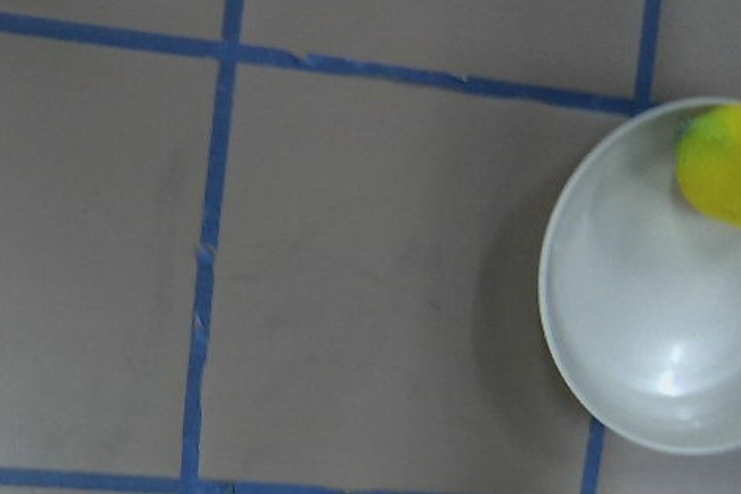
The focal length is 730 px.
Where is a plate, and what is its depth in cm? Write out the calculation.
Position in the image: (651, 286)
Endpoints: (651, 110), (651, 447)
Apparent size = 447 − 110 = 337 px
True size ≈ 18.5 cm
Distance = focal length × true size ÷ apparent size = 730 × 18.5 ÷ 337 = 40.1 cm
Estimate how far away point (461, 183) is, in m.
0.41
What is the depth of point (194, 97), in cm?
38.6
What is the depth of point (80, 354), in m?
0.39
